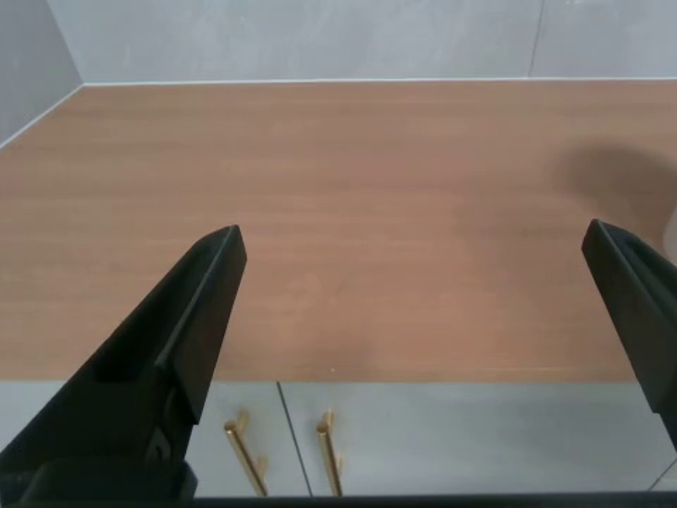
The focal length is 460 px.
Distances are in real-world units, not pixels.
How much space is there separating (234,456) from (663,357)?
405 mm

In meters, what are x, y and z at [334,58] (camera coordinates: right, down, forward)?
(-0.005, -0.321, 0.753)

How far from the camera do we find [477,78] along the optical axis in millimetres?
754

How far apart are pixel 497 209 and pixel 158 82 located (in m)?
0.63

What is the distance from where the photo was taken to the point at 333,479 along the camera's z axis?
447 millimetres

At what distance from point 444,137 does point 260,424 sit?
1.389ft

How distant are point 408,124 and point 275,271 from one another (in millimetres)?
326

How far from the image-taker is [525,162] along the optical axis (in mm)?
545

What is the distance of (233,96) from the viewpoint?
748 mm

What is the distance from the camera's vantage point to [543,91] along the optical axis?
70.7 cm

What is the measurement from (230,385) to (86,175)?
1.266ft

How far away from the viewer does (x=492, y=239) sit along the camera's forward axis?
1.443 feet

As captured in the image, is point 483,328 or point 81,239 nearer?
point 483,328

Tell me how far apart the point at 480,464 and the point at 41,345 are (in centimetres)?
40.6

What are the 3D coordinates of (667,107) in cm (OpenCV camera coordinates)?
(49.7, -22.2, 64.1)

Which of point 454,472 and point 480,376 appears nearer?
point 480,376

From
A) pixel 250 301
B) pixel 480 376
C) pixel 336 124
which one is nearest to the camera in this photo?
pixel 480 376

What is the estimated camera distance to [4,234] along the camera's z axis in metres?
0.51

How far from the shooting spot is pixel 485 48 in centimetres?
72.0

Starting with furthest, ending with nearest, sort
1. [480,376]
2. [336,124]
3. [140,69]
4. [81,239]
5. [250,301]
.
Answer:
[140,69], [336,124], [81,239], [250,301], [480,376]

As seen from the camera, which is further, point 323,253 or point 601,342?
point 323,253

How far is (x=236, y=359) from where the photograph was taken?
35.8 centimetres

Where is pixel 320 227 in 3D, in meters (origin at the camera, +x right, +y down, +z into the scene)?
(-0.018, -0.027, 0.473)
